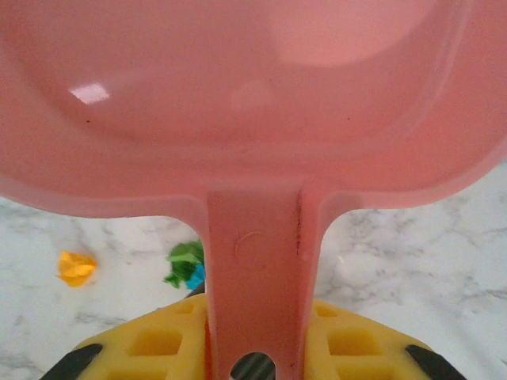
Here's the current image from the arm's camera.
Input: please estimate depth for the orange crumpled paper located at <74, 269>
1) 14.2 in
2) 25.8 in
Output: 1) 14.2 in
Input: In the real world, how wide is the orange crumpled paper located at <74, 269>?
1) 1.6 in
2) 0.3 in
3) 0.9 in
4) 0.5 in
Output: 1) 1.6 in
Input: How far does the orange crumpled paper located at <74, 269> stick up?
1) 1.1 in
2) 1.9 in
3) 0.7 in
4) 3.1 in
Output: 3) 0.7 in
